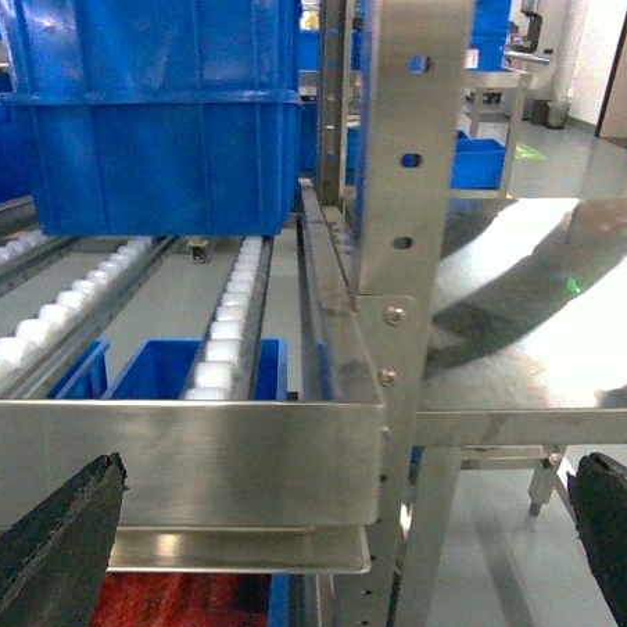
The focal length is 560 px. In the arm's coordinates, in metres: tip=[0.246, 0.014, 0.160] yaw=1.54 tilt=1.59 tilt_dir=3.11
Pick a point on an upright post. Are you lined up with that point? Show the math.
Upright post: at (409, 208)
Going straight down, the gripper lands: below the image
Offset right in the image ≈ 0.054 m
Offset up in the image ≈ 0.243 m
Image right, in the arm's axes = (cos(yaw), sin(yaw)) = (cos(1.54), sin(1.54)) = (0.031, 1.000)
Image up, in the arm's axes = (-sin(yaw), cos(yaw)) = (-1.000, 0.031)
Move = offset right × image right + offset up × image up = 0.054 × (0.031, 1.000) + 0.243 × (-1.000, 0.031) = (-0.241, 0.062) m
New position = tip + move = (0.246, 0.014) + (-0.241, 0.062) = (0.005, 0.076) m
Length of the move = √((-0.241)² + 0.062²) = 0.249 m
Lined up (within 0.02 m)? 0.249 ≥ 0.02, so no
